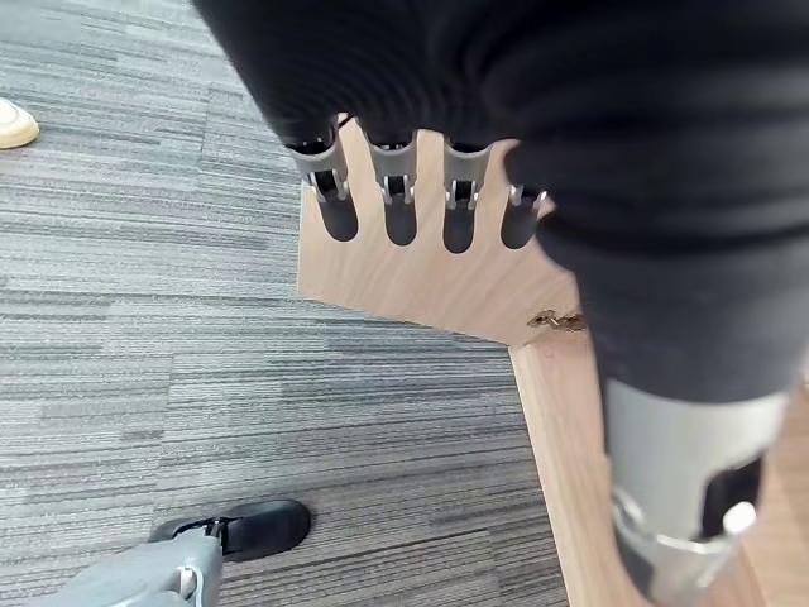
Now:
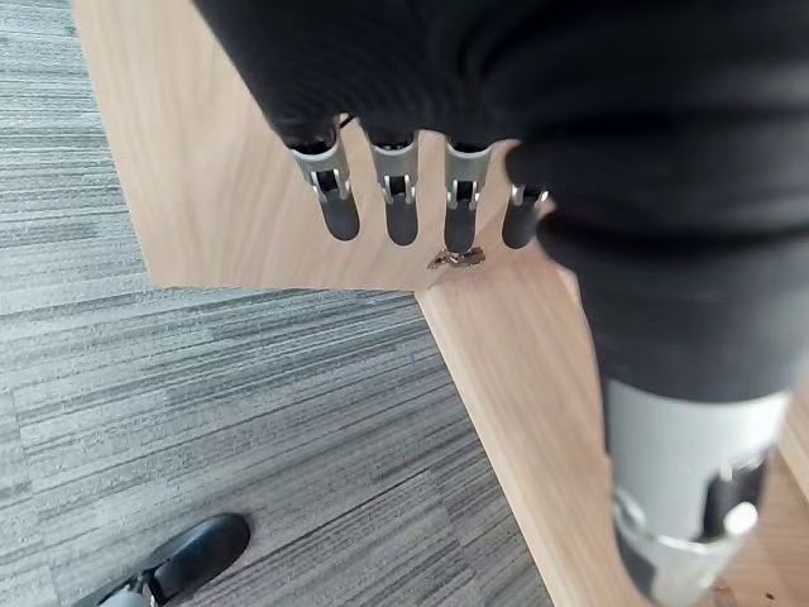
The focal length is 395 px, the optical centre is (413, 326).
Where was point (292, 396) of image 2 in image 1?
[378, 416]
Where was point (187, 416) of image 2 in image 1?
[291, 410]
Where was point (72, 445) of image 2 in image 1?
[201, 410]
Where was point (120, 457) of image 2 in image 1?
[232, 430]
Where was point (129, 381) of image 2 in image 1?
[257, 368]
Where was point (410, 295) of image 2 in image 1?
[504, 348]
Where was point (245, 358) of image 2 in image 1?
[348, 372]
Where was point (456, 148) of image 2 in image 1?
on the gripper
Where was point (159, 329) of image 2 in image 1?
[290, 332]
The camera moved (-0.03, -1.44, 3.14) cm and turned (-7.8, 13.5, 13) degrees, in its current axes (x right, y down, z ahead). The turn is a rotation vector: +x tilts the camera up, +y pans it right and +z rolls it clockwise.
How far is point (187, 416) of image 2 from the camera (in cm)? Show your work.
In image 1: (291, 410)
Lens distortion: small
With the camera's turn undone = (291, 410) rotated by (7.8, -13.5, -13) degrees = (203, 399)
Disparity in y = 399 − 416 = -17 px
Pixels from centre = 399 − 326 = 73 px
Depth = (focal length × move down − pixels from centre × move ahead) / disparity = (395 × (-1.44) − 73 × 3.14) / (-17) = (-568.8 − 229.22) / (-17) = -798.02 / (-17) = 46.9 cm
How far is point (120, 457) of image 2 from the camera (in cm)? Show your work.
In image 1: (232, 430)
Lens distortion: small
With the camera's turn undone = (232, 430) rotated by (7.8, -13.5, -13) degrees = (140, 438)
Disparity in x = 140 − 120 = 20 px
Pixels from centre = 140 − 413 = -273 px
Depth = (focal length × move right − pixels from centre × move ahead) / disparity = (395 × (-0.03) − (-273) × 3.14) / 20 = (-11.85 − (-857.22)) / 20 = 845.37 / 20 = 42.3 cm
